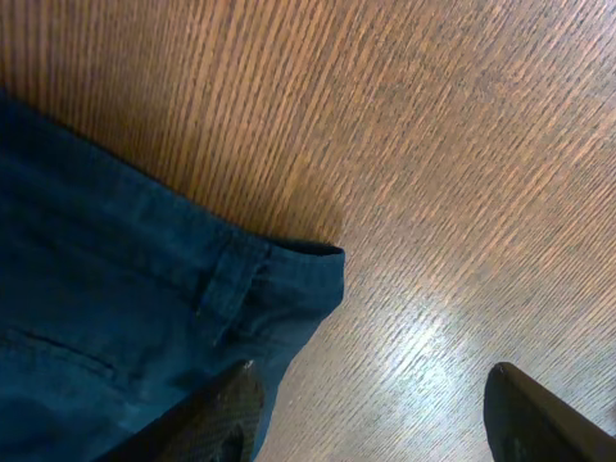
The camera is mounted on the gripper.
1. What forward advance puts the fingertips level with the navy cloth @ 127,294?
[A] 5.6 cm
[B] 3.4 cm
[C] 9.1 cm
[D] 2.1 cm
A
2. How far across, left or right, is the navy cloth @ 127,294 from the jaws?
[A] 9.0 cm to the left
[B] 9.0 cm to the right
A
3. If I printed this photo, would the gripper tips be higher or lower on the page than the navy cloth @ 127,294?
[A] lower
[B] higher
A
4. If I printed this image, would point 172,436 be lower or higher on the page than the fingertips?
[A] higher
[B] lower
B
